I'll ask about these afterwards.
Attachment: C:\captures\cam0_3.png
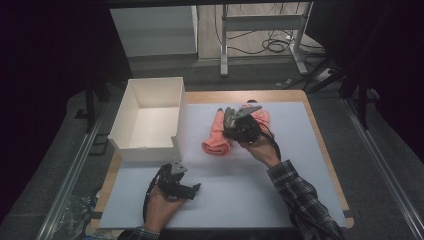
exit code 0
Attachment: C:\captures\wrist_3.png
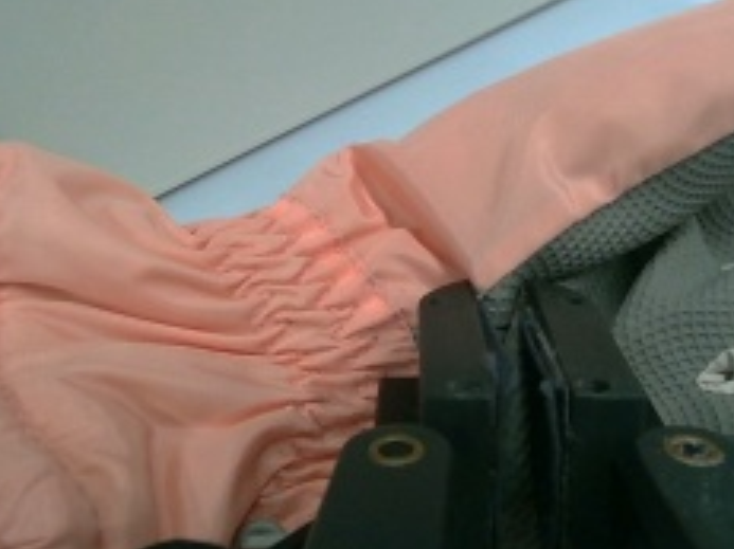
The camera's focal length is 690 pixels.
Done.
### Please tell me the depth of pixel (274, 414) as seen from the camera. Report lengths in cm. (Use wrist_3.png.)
13.3 centimetres

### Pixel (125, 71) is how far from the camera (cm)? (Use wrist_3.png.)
21.2 centimetres

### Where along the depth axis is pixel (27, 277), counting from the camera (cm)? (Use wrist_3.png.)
15.0 centimetres

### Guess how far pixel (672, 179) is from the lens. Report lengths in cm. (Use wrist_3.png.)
11.4 centimetres

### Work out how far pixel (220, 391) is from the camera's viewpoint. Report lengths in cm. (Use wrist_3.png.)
13.6 centimetres

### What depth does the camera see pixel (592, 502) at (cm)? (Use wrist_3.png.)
7.6 centimetres

